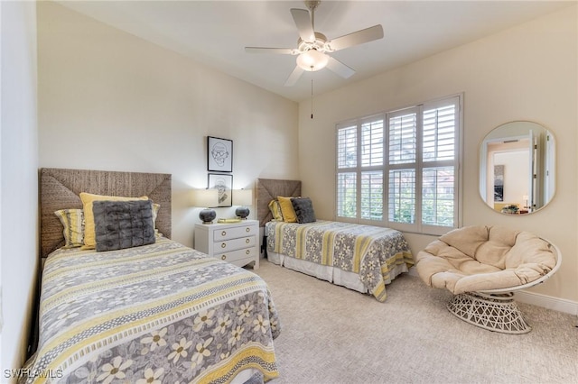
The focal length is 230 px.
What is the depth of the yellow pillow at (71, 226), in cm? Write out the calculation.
Edges: (69, 208), (69, 248)
True size ≈ 34.4 cm
Size in pixels = 248 - 208 = 40 px
Depth = focal length * true size / size in pixels = 230 * 34.4 / 40 = 197.8 cm
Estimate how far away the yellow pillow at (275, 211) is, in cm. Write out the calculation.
Edges: (271, 200), (279, 221)
True size ≈ 38.1 cm
Size in pixels = sqrt((279 - 271)^2 + (221 - 200)^2) = 22 px
Depth = focal length * true size / size in pixels = 230 * 38.1 / 22 = 398.3 cm
